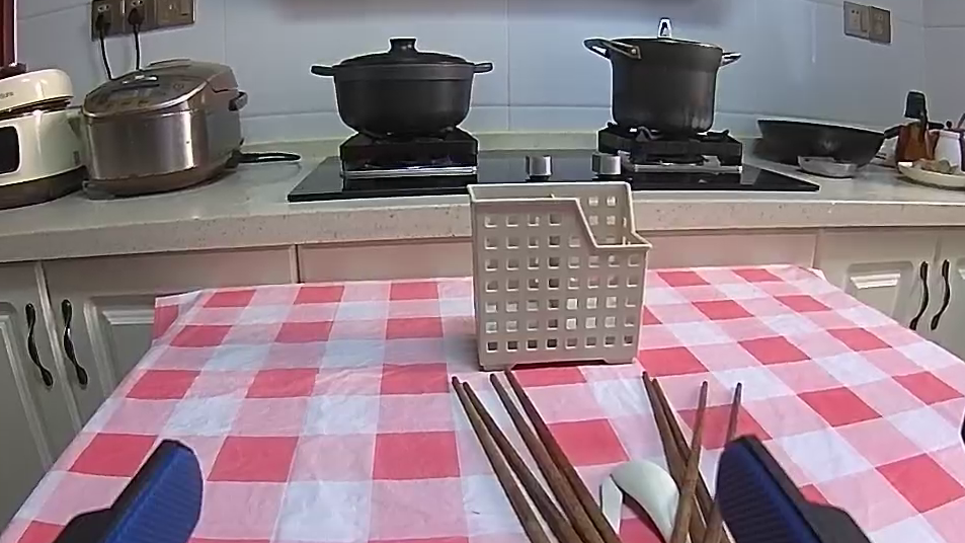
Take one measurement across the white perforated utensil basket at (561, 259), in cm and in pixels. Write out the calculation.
Actual size ≈ 14.5 cm
Opposite edges: (473, 278), (645, 270)
Size in pixels = √((645 - 473)² + (278 - 270)²) = 172 px
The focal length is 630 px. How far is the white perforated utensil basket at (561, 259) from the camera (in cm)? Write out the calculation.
Depth = focal length × actual size / size in pixels = 630 × 14.5 / 172 = 53.1 cm
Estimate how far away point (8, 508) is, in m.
0.848
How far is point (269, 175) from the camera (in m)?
1.043
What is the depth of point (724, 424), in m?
0.426
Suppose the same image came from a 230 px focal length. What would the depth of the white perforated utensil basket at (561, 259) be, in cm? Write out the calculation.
Depth = focal length × actual size / size in pixels = 230 × 14.5 / 172 = 19.4 cm
